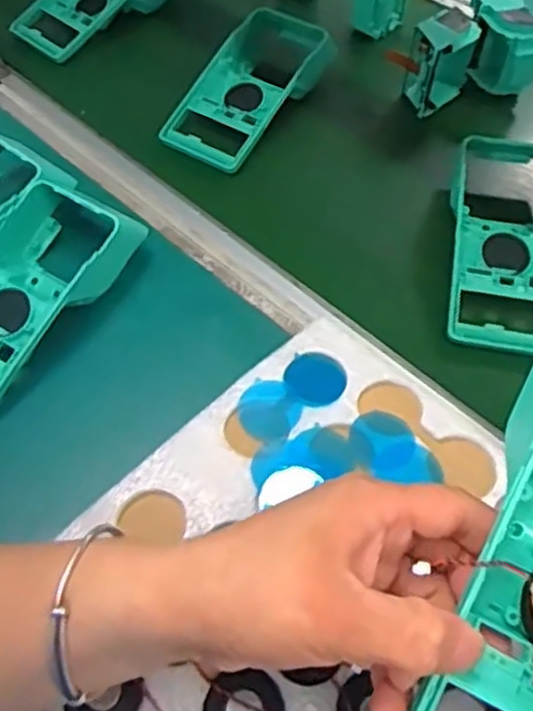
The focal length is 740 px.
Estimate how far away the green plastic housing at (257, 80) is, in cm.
67.6
